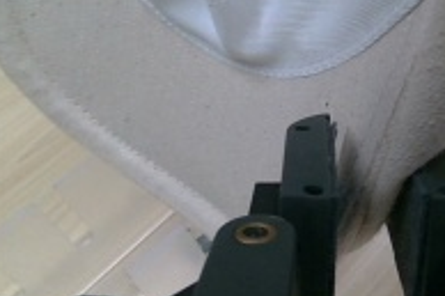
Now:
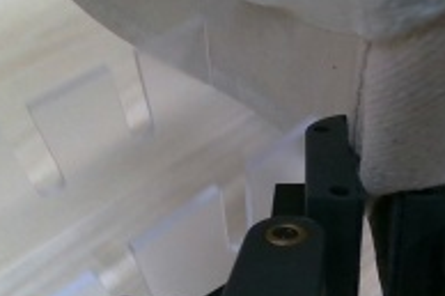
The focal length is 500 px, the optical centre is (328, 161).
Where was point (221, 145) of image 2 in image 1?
[162, 237]
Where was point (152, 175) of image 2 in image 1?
[107, 272]
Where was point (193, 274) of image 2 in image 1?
out of view
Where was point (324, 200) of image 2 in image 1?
on the gripper
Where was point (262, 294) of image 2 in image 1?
on the gripper
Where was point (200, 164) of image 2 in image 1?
[145, 256]
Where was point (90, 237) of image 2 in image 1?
out of view
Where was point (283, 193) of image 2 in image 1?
on the gripper
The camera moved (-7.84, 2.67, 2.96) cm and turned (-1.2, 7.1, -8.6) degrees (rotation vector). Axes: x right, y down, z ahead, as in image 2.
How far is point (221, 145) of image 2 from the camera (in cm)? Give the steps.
Match in image 1: (162, 237)
Lens distortion: small
Without the rotation = (162, 237) rotated by (1.2, -7.1, 8.6) degrees = (81, 198)
Disparity in x = 81 - 221 = -140 px
Pixels from centre = 81 - 328 = -247 px
Depth = (focal length · move right - pixels from centre · move ahead) / disparity = (500 · (-7.84) - (-247) · 2.96) / (-140) = (-3920 - (-731.12)) / (-140) = -3188.88 / (-140) = 22.8 cm
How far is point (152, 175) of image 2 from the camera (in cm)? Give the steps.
Match in image 1: (107, 272)
Lens distortion: small
Without the rotation = (107, 272) rotated by (1.2, -7.1, 8.6) degrees = (15, 227)
Disparity in x = 15 - 152 = -137 px
Pixels from centre = 15 - 328 = -313 px
Depth = (focal length · move right - pixels from centre · move ahead) / disparity = (500 · (-7.84) - (-313) · 2.96) / (-137) = (-3920 - (-926.48)) / (-137) = -2993.52 / (-137) = 21.9 cm
